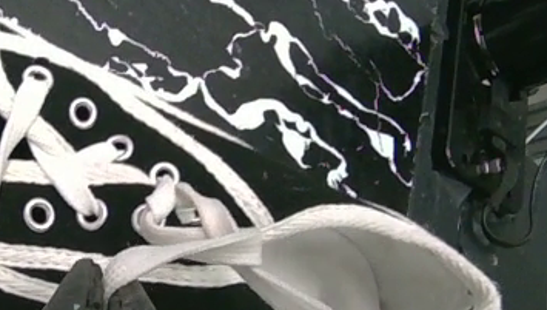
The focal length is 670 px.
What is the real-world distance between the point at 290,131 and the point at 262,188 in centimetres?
12.0

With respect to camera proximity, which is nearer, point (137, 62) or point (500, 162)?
point (137, 62)

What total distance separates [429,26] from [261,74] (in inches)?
5.68

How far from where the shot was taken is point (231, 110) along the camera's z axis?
0.949 feet

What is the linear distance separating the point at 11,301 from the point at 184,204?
2.09 inches

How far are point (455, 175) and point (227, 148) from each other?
218 millimetres

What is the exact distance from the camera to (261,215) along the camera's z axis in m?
0.19

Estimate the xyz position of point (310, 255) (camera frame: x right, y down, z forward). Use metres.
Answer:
(0.010, 0.029, 0.195)

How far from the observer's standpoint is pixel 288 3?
33.4 centimetres

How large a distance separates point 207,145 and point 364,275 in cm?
6.1

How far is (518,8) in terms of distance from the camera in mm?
406

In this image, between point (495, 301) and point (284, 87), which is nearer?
point (495, 301)

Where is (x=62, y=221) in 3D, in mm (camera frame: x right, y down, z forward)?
(-55, 17, 167)

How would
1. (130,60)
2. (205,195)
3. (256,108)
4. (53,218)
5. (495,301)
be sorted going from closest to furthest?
(53,218)
(205,195)
(495,301)
(130,60)
(256,108)

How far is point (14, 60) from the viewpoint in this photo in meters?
0.17

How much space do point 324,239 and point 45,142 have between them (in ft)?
0.27

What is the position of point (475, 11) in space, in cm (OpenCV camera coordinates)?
(11.2, -8.2, 42.7)

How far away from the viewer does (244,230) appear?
0.591 feet

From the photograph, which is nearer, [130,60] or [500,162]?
[130,60]

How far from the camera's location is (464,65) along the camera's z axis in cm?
41.4

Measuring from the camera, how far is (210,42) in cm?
29.1

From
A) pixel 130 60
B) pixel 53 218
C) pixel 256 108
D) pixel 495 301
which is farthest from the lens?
pixel 256 108

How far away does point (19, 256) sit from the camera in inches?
6.28
